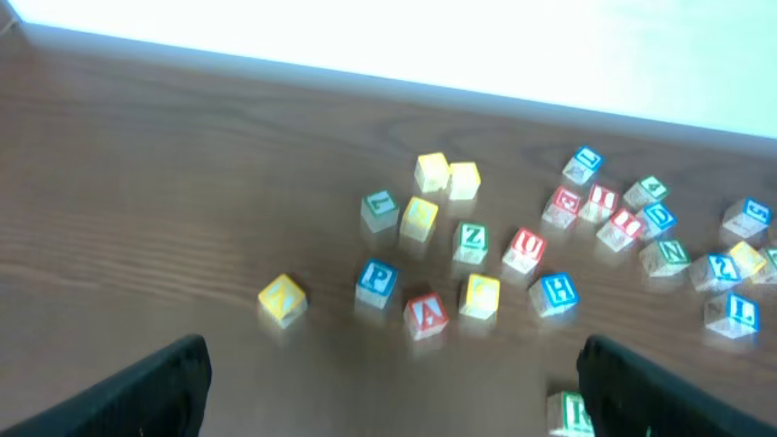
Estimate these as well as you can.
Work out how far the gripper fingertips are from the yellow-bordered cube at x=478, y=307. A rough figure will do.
About 0.28 m.
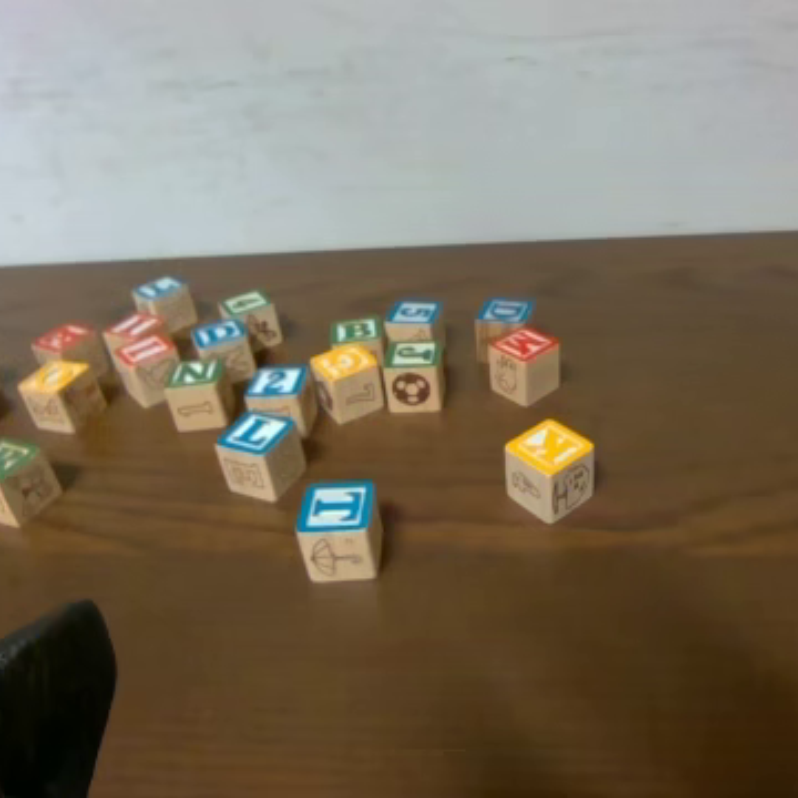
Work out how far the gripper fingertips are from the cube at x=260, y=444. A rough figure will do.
About 0.27 m.
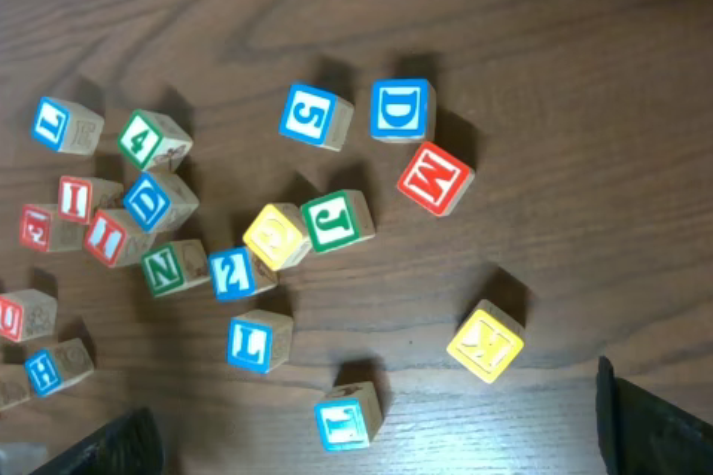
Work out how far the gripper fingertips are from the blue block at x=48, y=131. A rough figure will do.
About 0.35 m.
